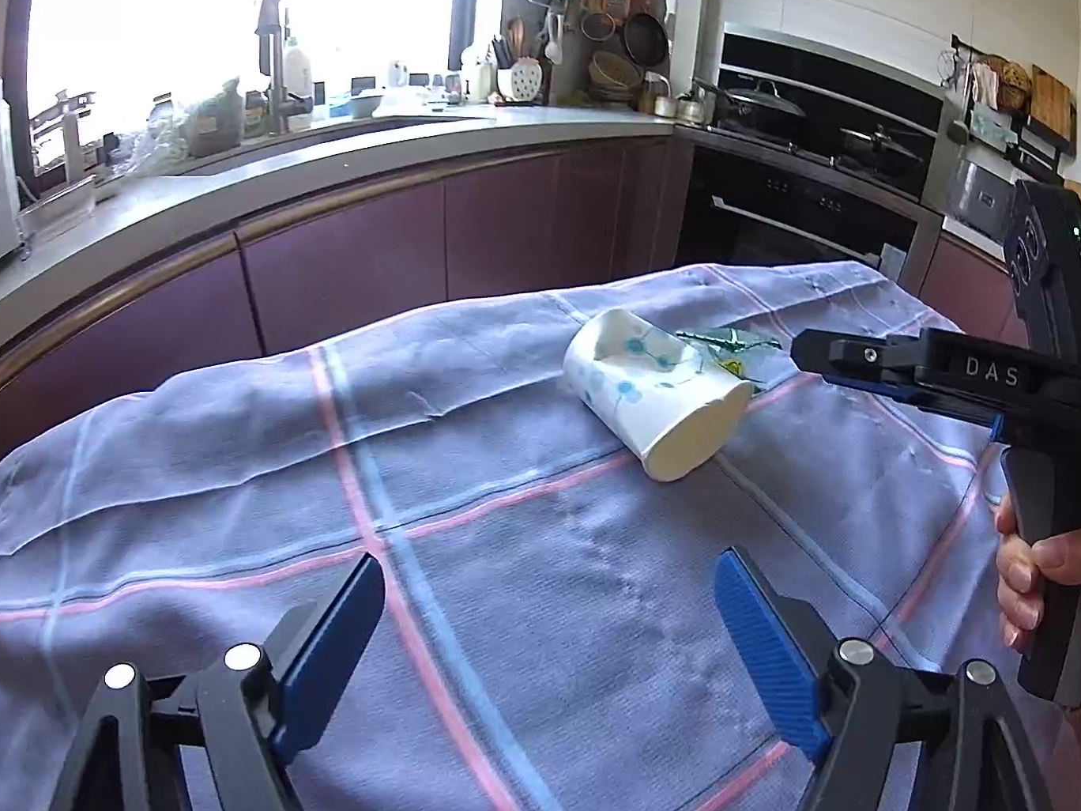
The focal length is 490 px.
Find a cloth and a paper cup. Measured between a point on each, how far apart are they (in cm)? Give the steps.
Cloth: at (551, 750), depth ≈ 12.6 cm
Paper cup: at (656, 390), depth ≈ 20.9 cm
Offset across the image ≈ 12.4 cm
Depth offset = 20.9 - 12.6 = 8.3 cm
Total distance = √(offset across the image² + depth offset²) = √(12.4² + 8.3²) = 14.9 cm
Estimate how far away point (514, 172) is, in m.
0.792
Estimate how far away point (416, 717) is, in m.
0.129
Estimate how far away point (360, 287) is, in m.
0.603
